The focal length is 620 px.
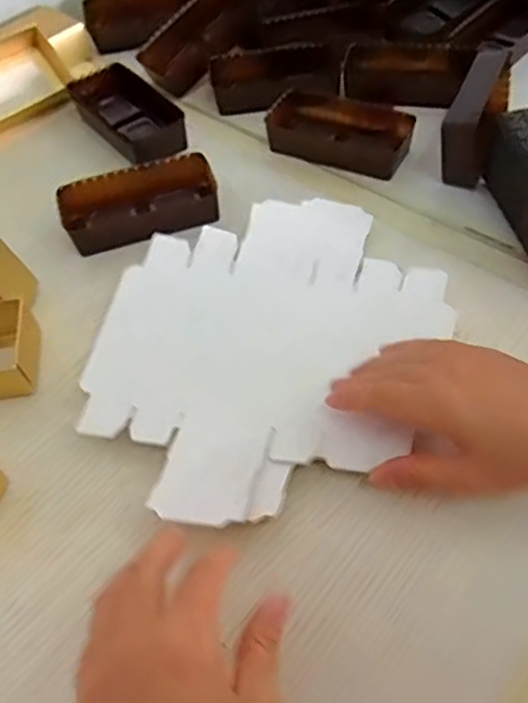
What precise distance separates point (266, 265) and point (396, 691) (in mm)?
279

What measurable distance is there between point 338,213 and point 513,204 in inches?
4.90

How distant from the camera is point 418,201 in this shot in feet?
1.598

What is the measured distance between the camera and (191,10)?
60.5 cm

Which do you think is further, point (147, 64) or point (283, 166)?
point (147, 64)

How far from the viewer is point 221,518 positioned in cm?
30.8

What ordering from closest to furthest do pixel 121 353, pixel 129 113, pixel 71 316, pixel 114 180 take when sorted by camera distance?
pixel 121 353 → pixel 71 316 → pixel 114 180 → pixel 129 113

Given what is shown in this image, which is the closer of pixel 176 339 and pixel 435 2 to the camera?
pixel 176 339

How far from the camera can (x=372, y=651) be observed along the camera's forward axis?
27.9 centimetres

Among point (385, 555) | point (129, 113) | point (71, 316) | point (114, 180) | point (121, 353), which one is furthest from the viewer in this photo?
point (129, 113)

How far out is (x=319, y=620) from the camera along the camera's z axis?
0.947 feet

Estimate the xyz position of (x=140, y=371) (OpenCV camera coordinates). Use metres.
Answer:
(-0.075, 0.014, 0.389)

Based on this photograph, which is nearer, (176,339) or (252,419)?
(252,419)

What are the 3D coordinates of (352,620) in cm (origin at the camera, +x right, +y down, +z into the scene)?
(4.4, 13.3, 28.8)

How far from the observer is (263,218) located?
0.454 metres

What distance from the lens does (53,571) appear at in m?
0.328

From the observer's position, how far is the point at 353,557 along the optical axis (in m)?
0.306

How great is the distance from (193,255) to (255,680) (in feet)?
0.955

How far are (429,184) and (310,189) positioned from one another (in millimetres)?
93

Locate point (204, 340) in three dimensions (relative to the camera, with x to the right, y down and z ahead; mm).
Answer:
(-37, -6, 400)

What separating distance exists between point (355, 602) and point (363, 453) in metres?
0.080

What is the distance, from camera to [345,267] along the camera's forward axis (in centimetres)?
42.8

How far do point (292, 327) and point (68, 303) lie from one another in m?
0.163
